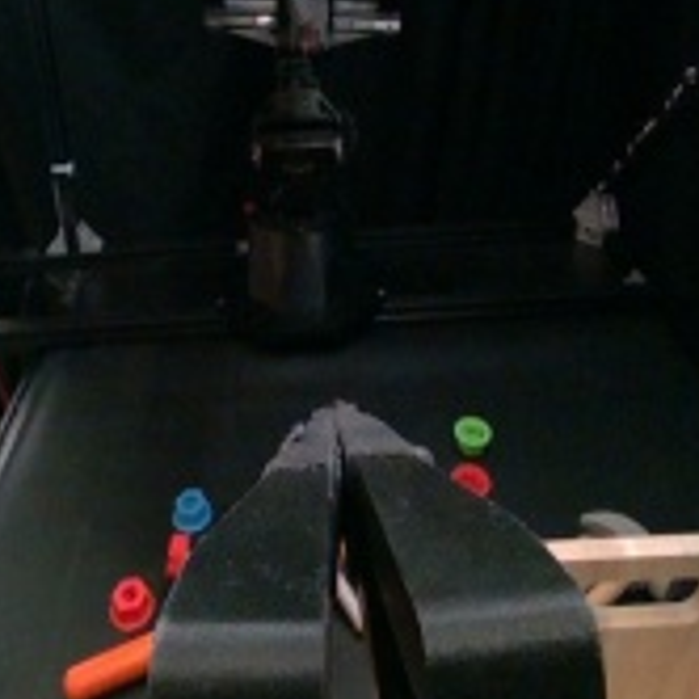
Given 40 cm, is the spot at pixel (x=654, y=288) nearer the camera than that? Format: JSON Answer: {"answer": false}
Guess how far the spot at pixel (x=486, y=448) is from the lens. Answer in cm. Format: JSON Answer: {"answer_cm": 64.1}
Let me know the depth of the spot at pixel (x=23, y=330). Answer in cm. Format: JSON Answer: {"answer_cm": 76.8}
Next, the distance between the spot at pixel (x=486, y=448) and the spot at pixel (x=654, y=288). Answer in cm. Format: JSON Answer: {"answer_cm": 34.6}
Could you estimate how far the spot at pixel (x=549, y=322) is from the camera in cm? Format: JSON Answer: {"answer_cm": 83.2}
What's the distance from my viewpoint to the spot at pixel (x=258, y=684) in cm? Format: JSON Answer: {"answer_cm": 7.0}
Please estimate how far the spot at pixel (x=258, y=684) lies from the spot at pixel (x=549, y=322). Answer in cm. Format: JSON Answer: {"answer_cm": 80.5}
Out of the spot at pixel (x=128, y=410) and the spot at pixel (x=237, y=221), which one is the farther away? Format: JSON Answer: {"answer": "spot at pixel (x=237, y=221)"}
